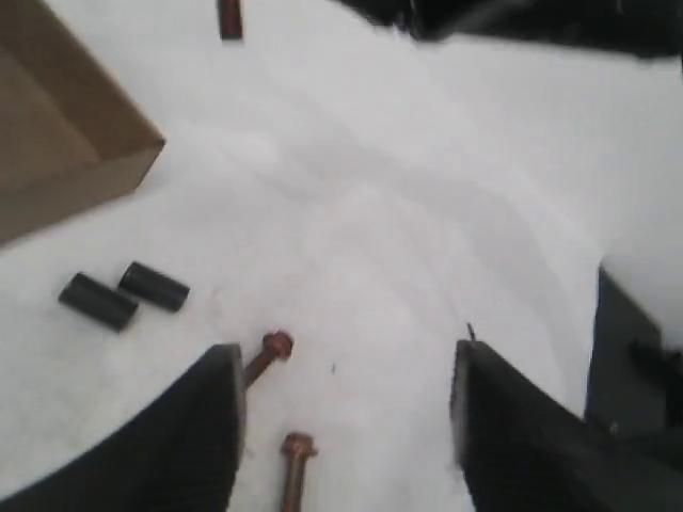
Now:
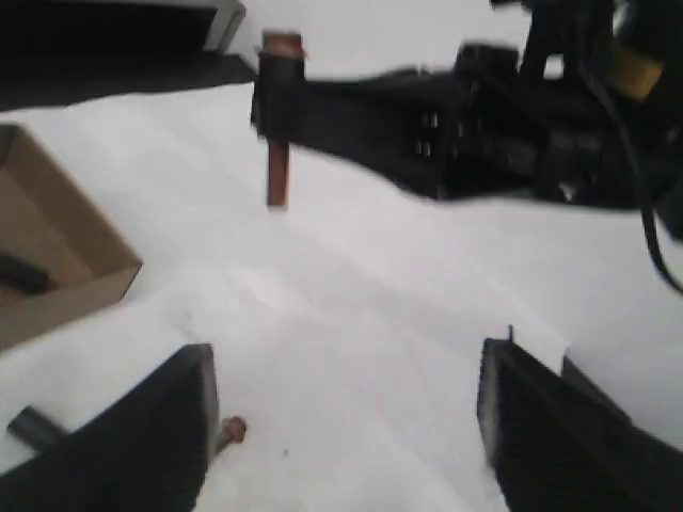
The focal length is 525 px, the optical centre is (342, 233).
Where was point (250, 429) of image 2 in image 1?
[296, 342]
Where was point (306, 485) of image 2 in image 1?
[357, 406]
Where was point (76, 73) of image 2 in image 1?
out of view
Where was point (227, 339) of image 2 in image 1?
[262, 242]
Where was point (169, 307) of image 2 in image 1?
[194, 201]
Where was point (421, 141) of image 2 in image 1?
moved
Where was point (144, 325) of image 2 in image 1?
[167, 221]
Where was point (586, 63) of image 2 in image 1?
moved
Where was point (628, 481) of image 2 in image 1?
on the gripper
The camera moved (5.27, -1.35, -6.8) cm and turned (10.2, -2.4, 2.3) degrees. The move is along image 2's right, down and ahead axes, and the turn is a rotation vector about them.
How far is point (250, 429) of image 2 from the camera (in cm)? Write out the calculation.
Match in image 1: (296, 342)
Lens distortion: small
With the camera's turn undone = (296, 342) rotated by (-10.2, 2.4, -2.3) degrees = (323, 445)
Parallax in x = 323 - 250 = 73 px
Pixels from centre = 323 - 342 = -19 px
Depth = (focal length * move right - pixels from centre * move ahead) / parallax = (525 * 5.27 - (-19) * (-6.8)) / 73 = (2766.75 - 129.2) / 73 = 2637.55 / 73 = 36.1 cm
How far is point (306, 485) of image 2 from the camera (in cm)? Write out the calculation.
Match in image 1: (357, 406)
Lens distortion: small
With the camera's turn undone = (357, 406) rotated by (-10.2, 2.4, -2.3) degrees = (391, 517)
Parallax in x = 391 - 306 = 85 px
Pixels from centre = 391 - 342 = 49 px
Depth = (focal length * move right - pixels from centre * move ahead) / parallax = (525 * 5.27 - 49 * (-6.8)) / 85 = (2766.75 - (-333.2)) / 85 = 3099.95 / 85 = 36.5 cm
